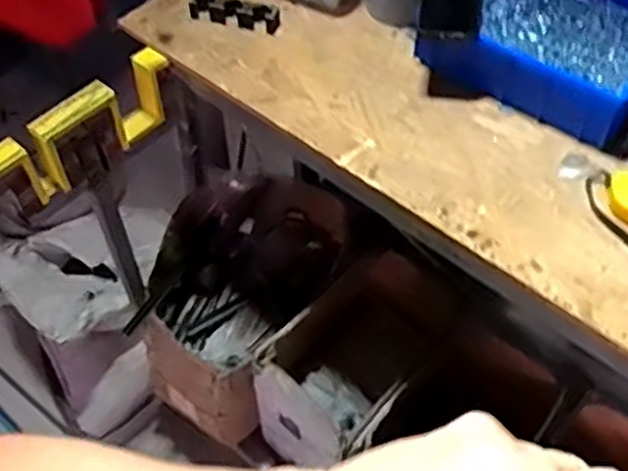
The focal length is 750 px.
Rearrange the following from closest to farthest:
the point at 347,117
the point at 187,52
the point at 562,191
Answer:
the point at 562,191 < the point at 347,117 < the point at 187,52

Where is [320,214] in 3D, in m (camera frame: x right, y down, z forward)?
(0.013, -0.043, 1.573)

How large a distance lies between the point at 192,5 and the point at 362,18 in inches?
10.18

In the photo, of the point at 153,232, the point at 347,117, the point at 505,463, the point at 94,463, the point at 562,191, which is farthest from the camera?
the point at 153,232

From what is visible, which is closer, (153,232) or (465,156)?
(465,156)

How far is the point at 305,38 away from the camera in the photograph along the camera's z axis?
1.122 m

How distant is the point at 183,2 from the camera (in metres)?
1.182

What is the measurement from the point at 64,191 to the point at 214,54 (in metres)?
0.305

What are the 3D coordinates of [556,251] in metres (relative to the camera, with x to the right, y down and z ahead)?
(0.267, 0.017, 0.860)

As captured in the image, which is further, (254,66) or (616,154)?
(254,66)

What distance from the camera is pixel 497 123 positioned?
0.985 meters

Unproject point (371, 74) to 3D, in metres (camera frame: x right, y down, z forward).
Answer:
(0.079, -0.224, 1.058)

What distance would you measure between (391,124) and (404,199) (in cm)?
13.4

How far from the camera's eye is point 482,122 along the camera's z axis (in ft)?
3.248

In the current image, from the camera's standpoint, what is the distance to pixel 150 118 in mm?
1162

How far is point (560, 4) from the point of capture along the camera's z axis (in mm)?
1037

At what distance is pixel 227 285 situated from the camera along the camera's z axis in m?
1.523

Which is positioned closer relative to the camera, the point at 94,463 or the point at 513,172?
the point at 94,463

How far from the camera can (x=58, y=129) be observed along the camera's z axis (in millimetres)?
1056

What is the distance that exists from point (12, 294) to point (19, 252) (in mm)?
118

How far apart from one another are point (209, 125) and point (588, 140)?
0.851m

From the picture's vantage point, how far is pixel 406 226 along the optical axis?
3.081 ft

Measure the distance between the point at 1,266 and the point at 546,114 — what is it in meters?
1.326
